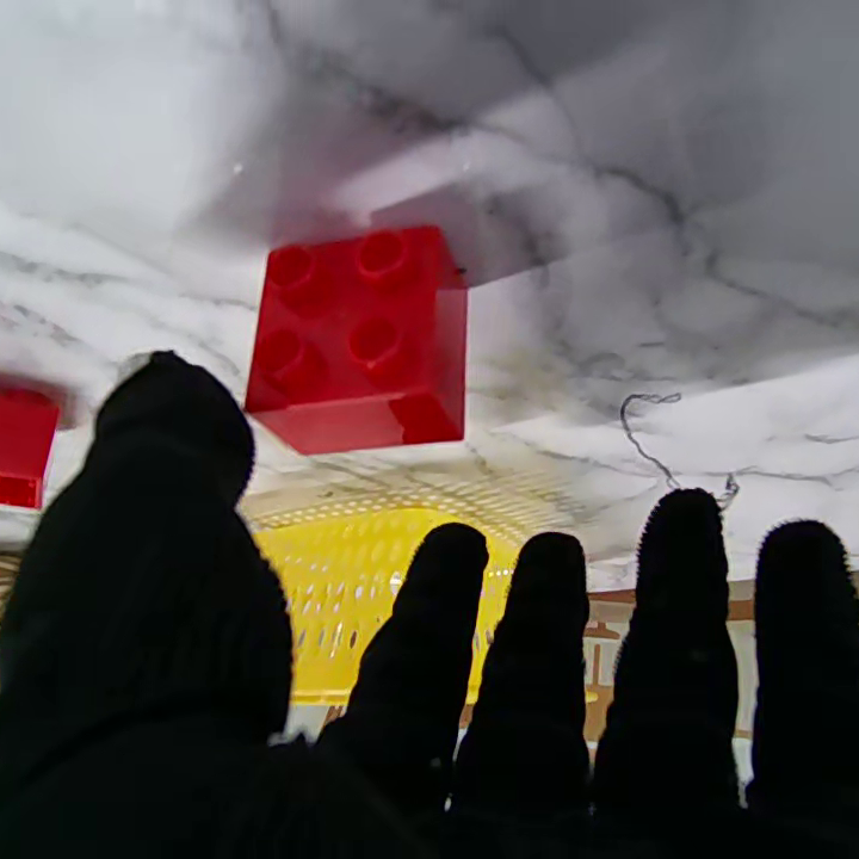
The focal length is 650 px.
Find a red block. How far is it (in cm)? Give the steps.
Position in the image: (354, 385)
Edge pixels: (345, 241), (366, 448)
Span in pixels = sqrt((366 - 345)**2 + (448 - 241)**2) = 208 px
Actual span ~ 3.5 cm
Depth = focal length * actual span / span in pixels = 650 * 3.5 / 208 = 10.9 cm
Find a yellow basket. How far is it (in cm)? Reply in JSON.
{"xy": [339, 556], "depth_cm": 23.3}
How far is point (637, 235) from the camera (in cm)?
11.1
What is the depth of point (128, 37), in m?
0.08
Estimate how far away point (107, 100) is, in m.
0.09
